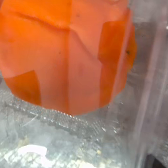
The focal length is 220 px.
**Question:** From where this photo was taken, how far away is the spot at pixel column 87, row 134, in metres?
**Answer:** approximately 0.162 m

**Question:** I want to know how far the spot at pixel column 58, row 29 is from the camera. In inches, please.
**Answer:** approximately 3.8 in

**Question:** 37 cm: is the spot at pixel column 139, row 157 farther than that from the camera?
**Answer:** no

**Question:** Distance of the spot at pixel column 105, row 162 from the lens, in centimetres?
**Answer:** approximately 16.2 cm

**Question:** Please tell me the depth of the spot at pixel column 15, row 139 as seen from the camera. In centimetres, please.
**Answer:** approximately 17.5 cm

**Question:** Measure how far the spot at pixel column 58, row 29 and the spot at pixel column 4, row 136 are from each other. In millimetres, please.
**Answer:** approximately 113 mm

